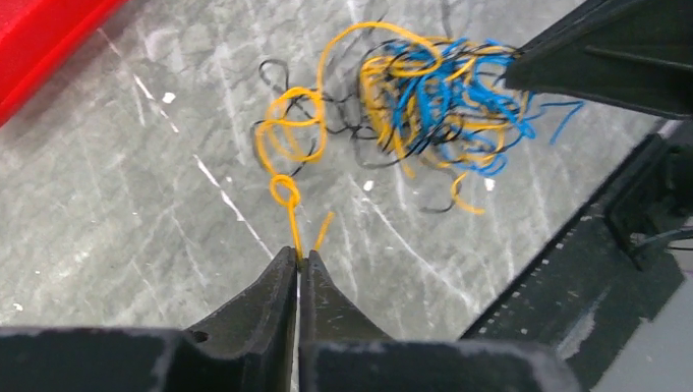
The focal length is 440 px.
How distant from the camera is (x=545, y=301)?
368 mm

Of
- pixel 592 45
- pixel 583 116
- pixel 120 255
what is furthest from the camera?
pixel 583 116

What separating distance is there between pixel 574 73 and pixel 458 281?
0.584 ft

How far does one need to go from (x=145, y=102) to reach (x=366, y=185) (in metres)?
0.153

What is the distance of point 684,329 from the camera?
1.412 feet

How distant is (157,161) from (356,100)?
141 millimetres

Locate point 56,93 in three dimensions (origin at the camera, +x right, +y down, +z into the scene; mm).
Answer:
(-164, -58, 237)

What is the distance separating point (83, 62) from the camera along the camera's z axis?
24.4 cm

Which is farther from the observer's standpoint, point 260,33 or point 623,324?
point 623,324

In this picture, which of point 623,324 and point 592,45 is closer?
point 592,45

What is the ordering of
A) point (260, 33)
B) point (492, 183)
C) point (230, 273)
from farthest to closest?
point (492, 183) → point (260, 33) → point (230, 273)

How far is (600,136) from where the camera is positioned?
16.21 inches

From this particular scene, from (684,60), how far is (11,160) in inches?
12.66

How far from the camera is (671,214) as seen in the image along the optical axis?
422 mm

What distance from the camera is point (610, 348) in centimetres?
38.7

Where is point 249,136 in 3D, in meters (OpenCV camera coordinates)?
(-0.063, -0.038, 0.281)

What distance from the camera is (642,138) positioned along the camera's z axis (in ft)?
1.443

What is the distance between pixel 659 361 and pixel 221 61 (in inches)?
17.99

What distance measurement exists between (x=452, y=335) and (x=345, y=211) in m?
0.126

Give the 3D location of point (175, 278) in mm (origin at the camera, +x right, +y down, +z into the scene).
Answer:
(-102, 49, 255)

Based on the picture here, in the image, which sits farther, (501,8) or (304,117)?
(501,8)

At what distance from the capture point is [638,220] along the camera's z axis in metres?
0.407

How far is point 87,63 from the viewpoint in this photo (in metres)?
0.245
